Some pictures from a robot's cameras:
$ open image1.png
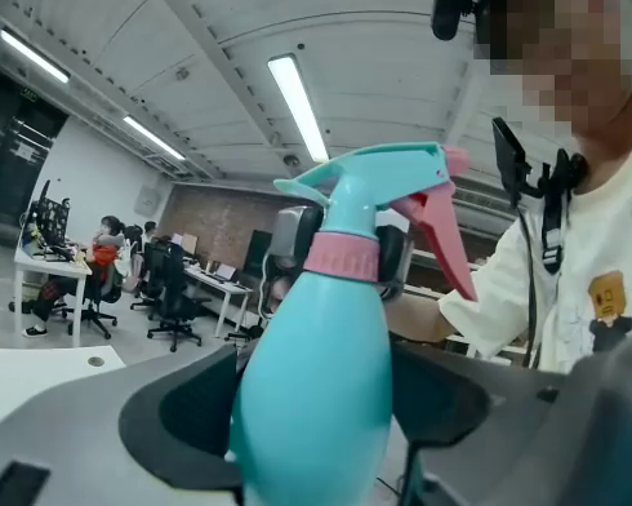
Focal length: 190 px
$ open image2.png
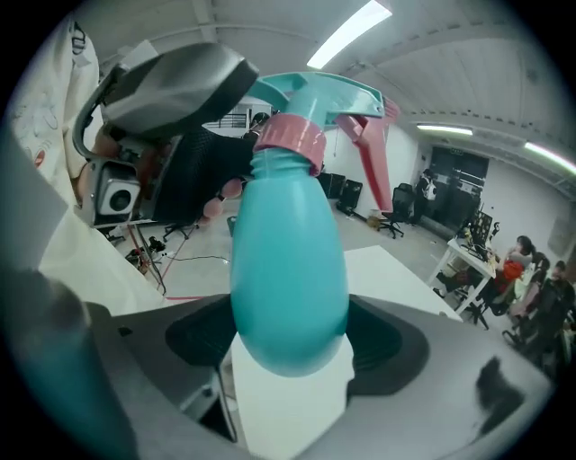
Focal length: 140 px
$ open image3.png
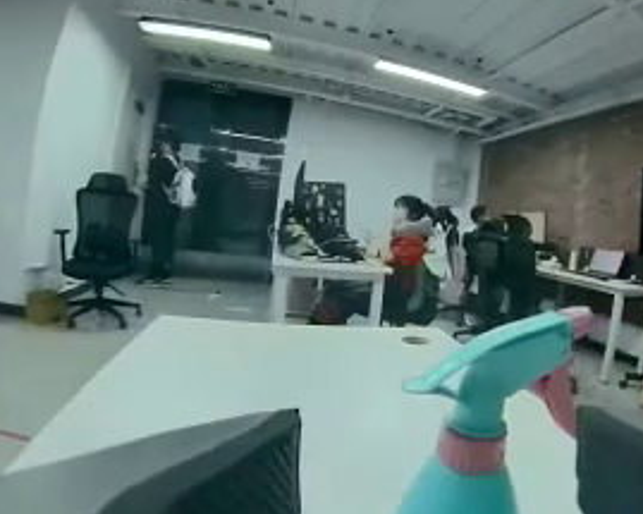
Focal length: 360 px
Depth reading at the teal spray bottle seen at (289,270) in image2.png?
0.06m
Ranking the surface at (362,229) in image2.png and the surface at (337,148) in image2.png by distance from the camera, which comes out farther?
the surface at (337,148) in image2.png
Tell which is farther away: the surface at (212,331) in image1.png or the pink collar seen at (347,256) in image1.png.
the surface at (212,331) in image1.png
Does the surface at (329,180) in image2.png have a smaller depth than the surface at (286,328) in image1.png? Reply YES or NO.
NO
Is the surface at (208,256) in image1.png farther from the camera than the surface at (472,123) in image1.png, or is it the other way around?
the surface at (208,256) in image1.png
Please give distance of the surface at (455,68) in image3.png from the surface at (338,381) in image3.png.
4.25m
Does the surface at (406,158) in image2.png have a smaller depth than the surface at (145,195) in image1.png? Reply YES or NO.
YES
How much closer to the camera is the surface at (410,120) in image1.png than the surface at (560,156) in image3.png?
1.96m
